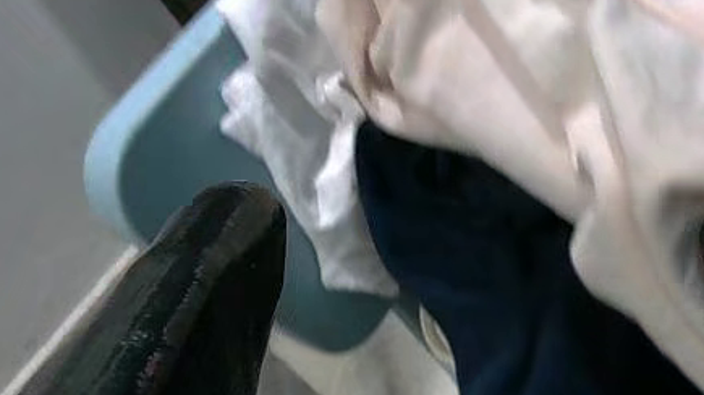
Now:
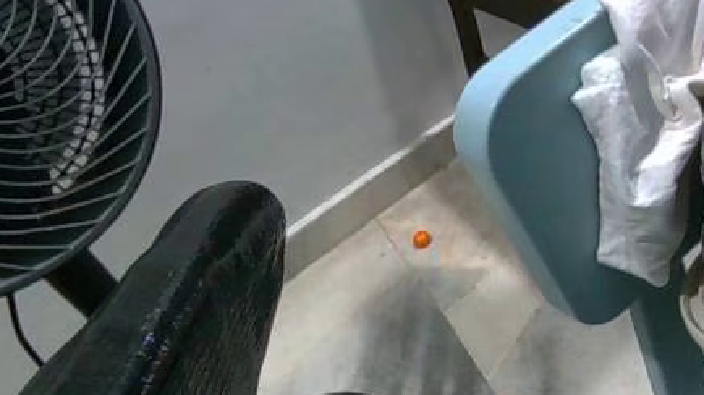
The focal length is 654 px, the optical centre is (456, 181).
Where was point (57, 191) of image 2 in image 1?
out of view
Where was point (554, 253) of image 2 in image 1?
hidden
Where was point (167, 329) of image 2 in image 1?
on the gripper
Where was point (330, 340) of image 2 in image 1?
out of view
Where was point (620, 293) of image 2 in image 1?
[368, 311]
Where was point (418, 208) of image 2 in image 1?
hidden
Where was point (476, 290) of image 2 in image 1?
hidden
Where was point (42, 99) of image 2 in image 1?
out of view
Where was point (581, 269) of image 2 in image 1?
[307, 303]
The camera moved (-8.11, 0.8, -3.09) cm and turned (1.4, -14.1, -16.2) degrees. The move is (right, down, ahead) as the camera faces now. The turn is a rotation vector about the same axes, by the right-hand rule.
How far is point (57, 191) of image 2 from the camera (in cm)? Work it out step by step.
In image 1: out of view, so can't triangulate
Estimated depth ≈ 40.6 cm
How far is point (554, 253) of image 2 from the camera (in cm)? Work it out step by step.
In image 1: hidden, so can't triangulate
Estimated depth ≈ 36.0 cm
